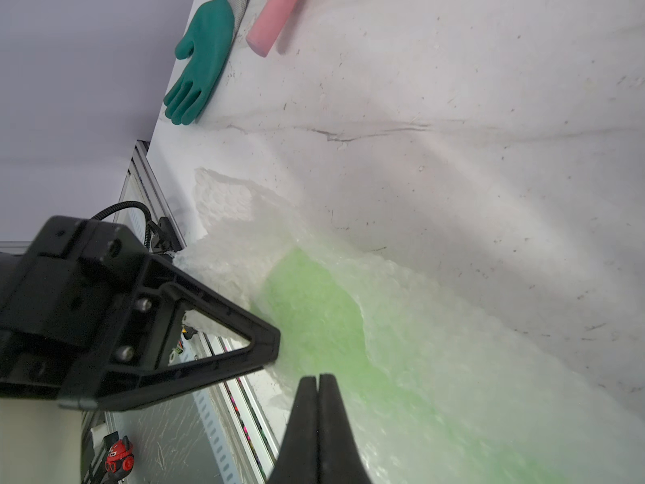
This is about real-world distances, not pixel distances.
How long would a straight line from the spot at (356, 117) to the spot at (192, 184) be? 293 millimeters
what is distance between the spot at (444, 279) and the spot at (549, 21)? 157 millimeters
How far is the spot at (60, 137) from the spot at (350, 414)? 641 millimeters
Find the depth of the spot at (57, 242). 111 millimeters
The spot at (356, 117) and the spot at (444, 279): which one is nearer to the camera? the spot at (444, 279)
